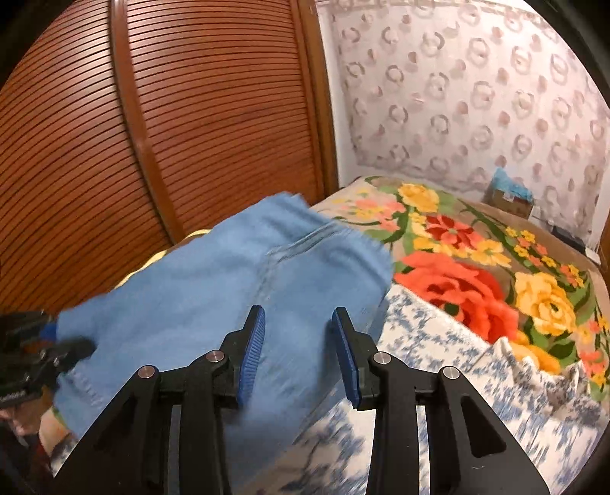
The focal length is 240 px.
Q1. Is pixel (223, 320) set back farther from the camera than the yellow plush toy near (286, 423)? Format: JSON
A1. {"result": null}

Q2. Check whether the camera can see a bright flowered blanket. Format: JSON
A2. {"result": true}

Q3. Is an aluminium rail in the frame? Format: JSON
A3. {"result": false}

Q4. Is the gap between the camera and pixel (388, 62) smaller than 2.8 meters? Format: JSON
A4. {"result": true}

Q5. Does pixel (364, 180) appear closer to the camera than pixel (455, 280) in this picture? Format: JSON
A5. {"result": false}

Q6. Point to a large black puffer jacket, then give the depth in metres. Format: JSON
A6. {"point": null, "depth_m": null}

